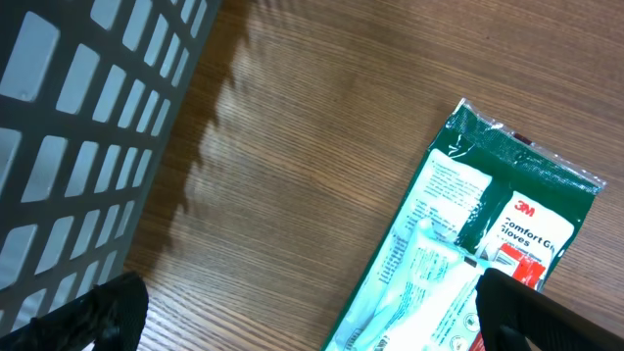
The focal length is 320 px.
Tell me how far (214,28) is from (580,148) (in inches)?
12.92

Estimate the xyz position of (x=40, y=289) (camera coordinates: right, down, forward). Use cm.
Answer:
(-12.7, 5.4, 14.8)

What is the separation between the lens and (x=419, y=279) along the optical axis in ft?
0.755

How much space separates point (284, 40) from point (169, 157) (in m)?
0.138

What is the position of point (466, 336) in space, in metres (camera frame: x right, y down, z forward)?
(0.112, 0.117, 0.228)

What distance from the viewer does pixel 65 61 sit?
0.372ft

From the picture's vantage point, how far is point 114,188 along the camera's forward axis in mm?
186

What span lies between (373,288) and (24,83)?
240 mm

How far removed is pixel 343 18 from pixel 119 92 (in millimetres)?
192

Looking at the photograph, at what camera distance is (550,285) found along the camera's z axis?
26.4 cm

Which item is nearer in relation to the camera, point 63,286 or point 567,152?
point 63,286

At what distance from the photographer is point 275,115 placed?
0.267 m

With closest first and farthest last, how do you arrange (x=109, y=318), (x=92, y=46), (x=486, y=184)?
(x=109, y=318), (x=92, y=46), (x=486, y=184)

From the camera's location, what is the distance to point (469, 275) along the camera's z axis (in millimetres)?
230

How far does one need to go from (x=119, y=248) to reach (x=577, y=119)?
1.248 feet

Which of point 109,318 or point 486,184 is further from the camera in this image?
point 486,184

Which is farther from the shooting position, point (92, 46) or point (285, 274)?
point (285, 274)

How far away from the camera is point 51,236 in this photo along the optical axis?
14.2cm

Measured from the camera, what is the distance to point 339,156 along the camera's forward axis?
0.266 m

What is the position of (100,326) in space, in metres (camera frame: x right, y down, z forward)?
(-0.048, 0.035, 0.072)

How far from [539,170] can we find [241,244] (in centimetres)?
25.1

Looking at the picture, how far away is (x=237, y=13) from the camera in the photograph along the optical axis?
10.61 inches

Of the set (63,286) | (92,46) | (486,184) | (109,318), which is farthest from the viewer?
(486,184)
